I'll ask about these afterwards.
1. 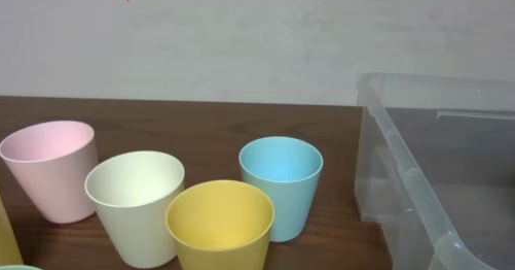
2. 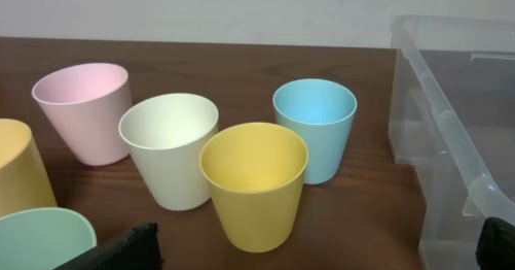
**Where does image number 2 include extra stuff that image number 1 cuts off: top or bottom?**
Bottom

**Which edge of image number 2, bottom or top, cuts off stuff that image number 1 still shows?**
Top

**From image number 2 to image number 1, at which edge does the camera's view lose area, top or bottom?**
Bottom

